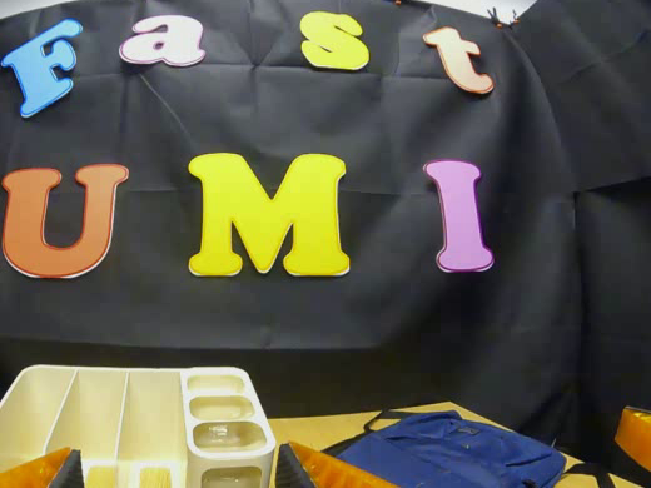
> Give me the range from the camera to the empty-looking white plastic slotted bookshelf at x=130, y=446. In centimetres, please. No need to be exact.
47
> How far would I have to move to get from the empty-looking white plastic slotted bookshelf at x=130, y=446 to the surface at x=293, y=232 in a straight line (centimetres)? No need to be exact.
56
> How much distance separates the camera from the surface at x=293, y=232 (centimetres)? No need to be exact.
83
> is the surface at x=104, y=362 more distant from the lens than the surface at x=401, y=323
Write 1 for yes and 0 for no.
0
